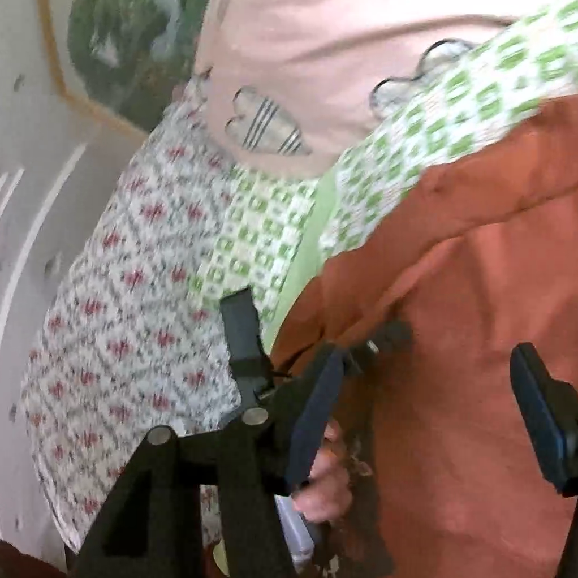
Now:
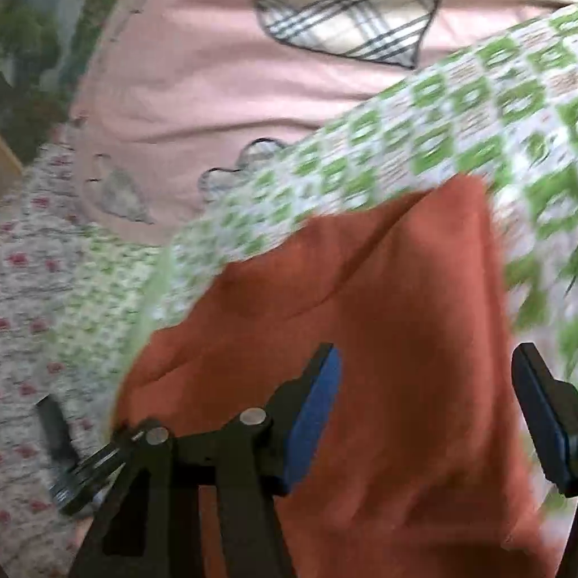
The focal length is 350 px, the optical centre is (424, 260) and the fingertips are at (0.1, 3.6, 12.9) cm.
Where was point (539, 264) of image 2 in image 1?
out of view
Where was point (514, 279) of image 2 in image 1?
out of view
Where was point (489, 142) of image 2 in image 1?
out of view
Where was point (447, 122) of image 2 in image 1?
out of view
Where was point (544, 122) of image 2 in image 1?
out of view
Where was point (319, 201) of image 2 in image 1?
[542, 89]
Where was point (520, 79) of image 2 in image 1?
out of view
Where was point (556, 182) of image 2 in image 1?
out of view
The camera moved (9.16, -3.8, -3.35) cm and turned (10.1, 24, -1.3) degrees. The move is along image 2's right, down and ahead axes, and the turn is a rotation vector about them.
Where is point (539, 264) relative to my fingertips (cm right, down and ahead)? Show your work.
In image 1: out of view, so can't triangulate
Depth ≈ 18.8 cm
Right of the camera ≈ 6.4 cm
Down from the camera ≈ 0.3 cm
From the fingertips = (right, down, depth) - fingertips = (6.4, 0.3, 18.8) - (0.1, 3.6, 12.9) = (6.3, -3.3, 5.9) cm
Would closing now pinch that exact spot? no
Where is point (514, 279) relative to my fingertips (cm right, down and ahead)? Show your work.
In image 1: out of view, so can't triangulate
Depth ≈ 19.4 cm
Right of the camera = (x - centre x) · depth / focal length = (514 - 424) · 19.4 / 350 = 5.0 cm
Down from the camera = (y - centre y) · depth / focal length = (279 - 260) · 19.4 / 350 = 1.1 cm
From the fingertips = (right, down, depth) - fingertips = (5.0, 1.1, 19.4) - (0.1, 3.6, 12.9) = (4.9, -2.5, 6.5) cm
Would closing now pinch that exact spot? no
